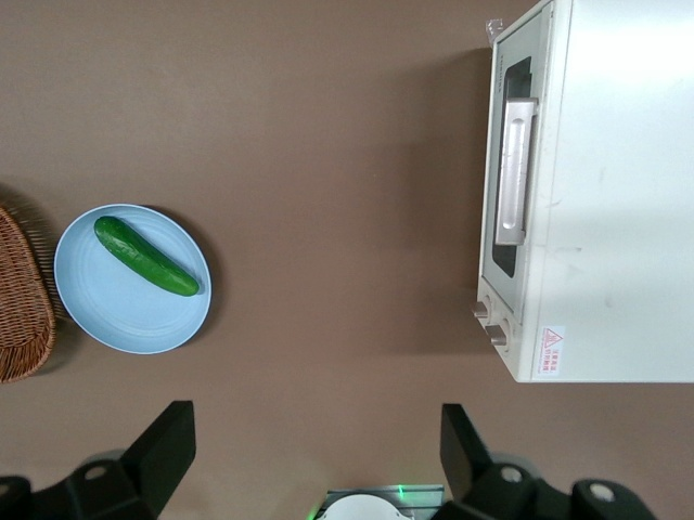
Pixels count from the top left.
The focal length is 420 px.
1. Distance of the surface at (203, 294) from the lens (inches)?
24.1in.
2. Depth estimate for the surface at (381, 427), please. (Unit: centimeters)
68.5cm.
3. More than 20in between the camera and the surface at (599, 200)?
No.
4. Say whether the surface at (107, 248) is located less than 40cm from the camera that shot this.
No.
